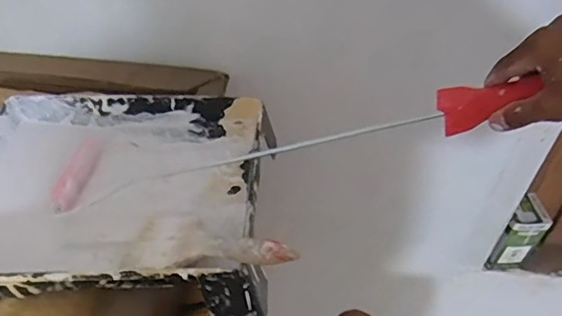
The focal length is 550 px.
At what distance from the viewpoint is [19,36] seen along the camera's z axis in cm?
83.5

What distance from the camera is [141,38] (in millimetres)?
807

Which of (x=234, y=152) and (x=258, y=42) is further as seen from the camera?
(x=258, y=42)

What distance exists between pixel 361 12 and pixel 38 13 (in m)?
0.465

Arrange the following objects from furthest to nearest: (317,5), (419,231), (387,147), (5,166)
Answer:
(419,231) > (387,147) > (317,5) > (5,166)

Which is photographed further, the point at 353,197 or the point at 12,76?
the point at 353,197

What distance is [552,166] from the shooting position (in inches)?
44.68

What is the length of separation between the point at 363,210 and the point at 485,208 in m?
0.254

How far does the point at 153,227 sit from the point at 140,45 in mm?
343

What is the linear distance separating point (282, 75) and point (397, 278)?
68.8 cm

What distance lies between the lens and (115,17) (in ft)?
2.577

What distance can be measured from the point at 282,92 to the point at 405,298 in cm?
75.1

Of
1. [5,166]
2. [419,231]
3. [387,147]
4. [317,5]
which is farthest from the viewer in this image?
[419,231]

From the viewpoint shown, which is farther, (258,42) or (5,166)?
(258,42)

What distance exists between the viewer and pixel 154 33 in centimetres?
79.8

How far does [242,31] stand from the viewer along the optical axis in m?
0.799

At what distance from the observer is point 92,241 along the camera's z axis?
0.603 metres

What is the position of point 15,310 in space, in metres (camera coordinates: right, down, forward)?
(-0.273, 0.157, 0.568)

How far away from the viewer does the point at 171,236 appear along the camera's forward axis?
55.6 cm

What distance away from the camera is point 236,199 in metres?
0.621

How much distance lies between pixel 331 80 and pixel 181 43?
0.230 metres

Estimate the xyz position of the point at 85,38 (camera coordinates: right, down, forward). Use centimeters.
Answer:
(-29.2, -17.9, 82.3)

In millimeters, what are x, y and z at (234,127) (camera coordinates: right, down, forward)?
(-61, -41, 735)
